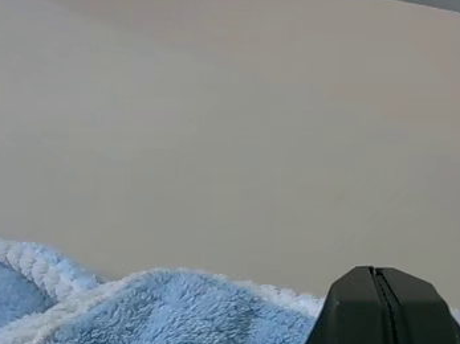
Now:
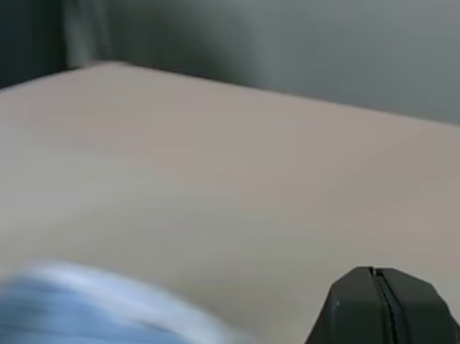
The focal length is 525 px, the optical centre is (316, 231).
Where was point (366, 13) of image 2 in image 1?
out of view
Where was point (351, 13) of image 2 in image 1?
out of view
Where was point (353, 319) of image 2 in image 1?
on the gripper
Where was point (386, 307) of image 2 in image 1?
on the gripper
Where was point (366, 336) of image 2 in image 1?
on the gripper
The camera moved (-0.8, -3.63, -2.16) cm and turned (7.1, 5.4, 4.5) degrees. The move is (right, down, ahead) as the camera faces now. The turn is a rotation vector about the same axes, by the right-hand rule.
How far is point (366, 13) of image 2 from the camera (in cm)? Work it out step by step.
Same point in image 1: out of view, so can't triangulate
Depth ≈ 82.5 cm
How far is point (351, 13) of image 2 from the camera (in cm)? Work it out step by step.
Same point in image 1: out of view, so can't triangulate
Depth ≈ 83.0 cm
